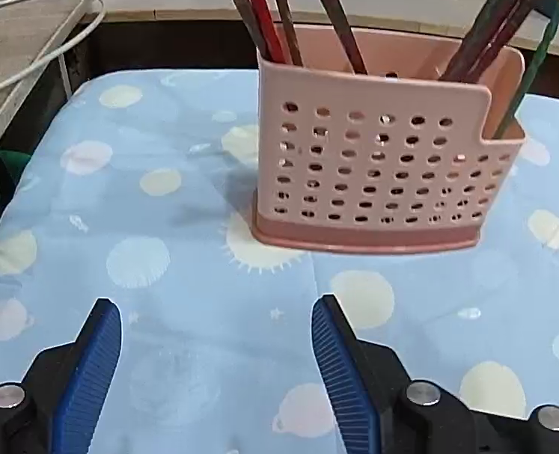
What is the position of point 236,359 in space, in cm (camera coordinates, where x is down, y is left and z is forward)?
(8.4, 2.5, 28.2)

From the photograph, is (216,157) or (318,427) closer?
(318,427)

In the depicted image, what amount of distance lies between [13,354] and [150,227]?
143mm

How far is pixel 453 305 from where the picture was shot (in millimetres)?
317

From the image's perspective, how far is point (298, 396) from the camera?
0.269m

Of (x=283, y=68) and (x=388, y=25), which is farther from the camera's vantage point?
(x=388, y=25)

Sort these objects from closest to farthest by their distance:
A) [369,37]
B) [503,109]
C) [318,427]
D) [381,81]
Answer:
[381,81] → [318,427] → [369,37] → [503,109]

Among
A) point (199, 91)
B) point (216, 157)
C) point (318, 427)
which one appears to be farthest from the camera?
point (199, 91)

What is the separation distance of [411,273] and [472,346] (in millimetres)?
73

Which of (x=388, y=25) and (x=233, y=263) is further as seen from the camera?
(x=388, y=25)

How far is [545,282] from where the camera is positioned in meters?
0.333

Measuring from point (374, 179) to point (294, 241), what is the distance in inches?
3.17

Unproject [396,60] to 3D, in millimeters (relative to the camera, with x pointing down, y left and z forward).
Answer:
(-112, -83, 294)

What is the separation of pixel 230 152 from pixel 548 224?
11.97 inches

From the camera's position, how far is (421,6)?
617 mm

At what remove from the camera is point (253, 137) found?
426mm

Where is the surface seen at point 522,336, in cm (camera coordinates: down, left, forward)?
(8.3, -18.1, 30.0)

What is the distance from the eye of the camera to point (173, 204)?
1.192ft

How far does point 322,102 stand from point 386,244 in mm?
134

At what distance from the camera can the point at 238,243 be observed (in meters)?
0.343

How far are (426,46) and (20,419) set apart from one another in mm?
306

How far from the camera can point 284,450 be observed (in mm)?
245

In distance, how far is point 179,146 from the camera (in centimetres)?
41.0
